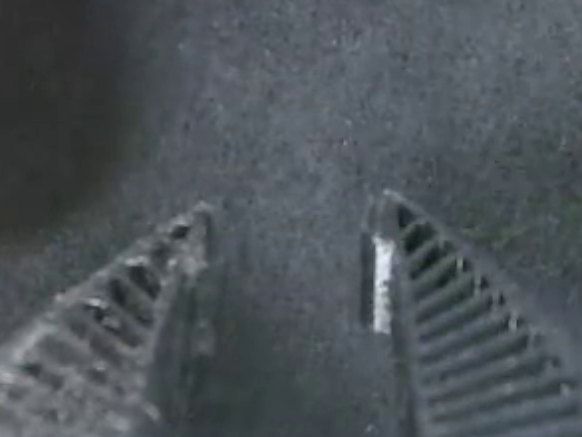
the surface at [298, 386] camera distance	18.1 cm
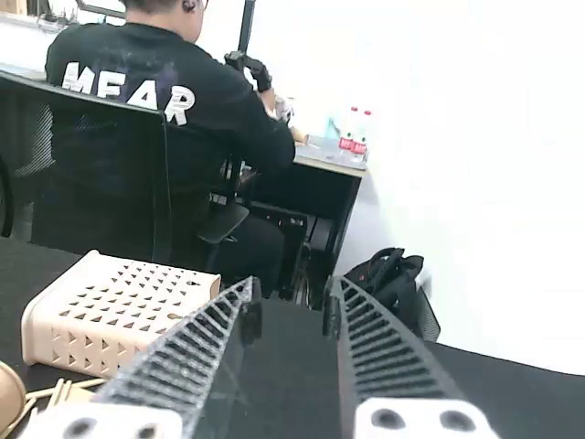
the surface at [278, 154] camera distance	106.9 cm
